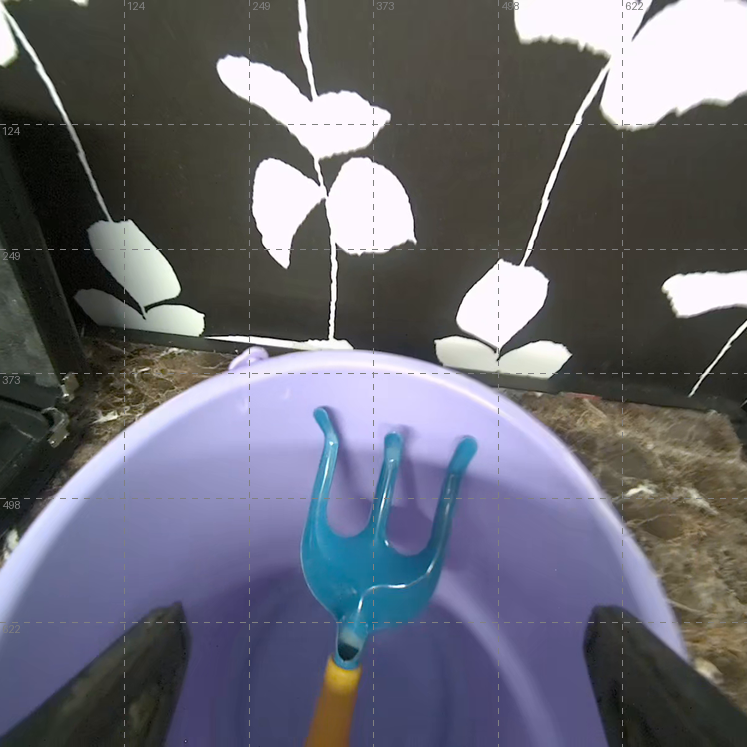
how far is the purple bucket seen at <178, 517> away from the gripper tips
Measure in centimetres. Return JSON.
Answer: {"result_cm": 12.9}
